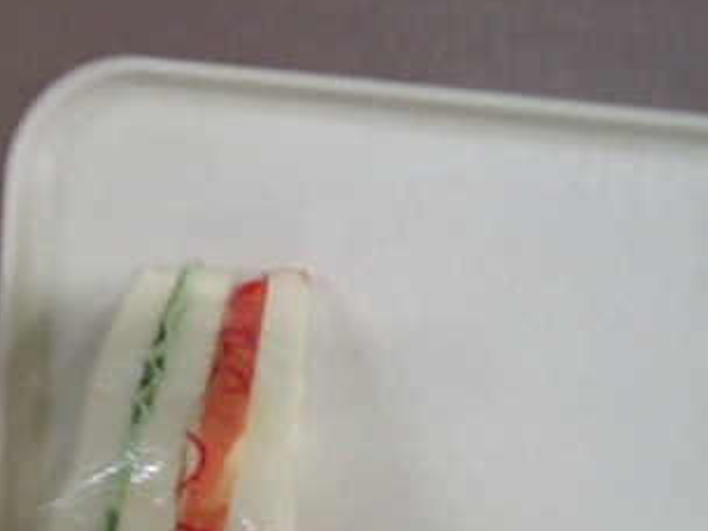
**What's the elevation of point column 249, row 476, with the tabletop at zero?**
5.5 cm

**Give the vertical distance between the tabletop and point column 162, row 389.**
4.6 cm

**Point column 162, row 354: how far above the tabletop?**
3.8 cm

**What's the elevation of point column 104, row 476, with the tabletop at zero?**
5.7 cm

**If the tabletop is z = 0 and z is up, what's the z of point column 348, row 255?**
0.0 cm

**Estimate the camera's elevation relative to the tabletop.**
25.5 cm

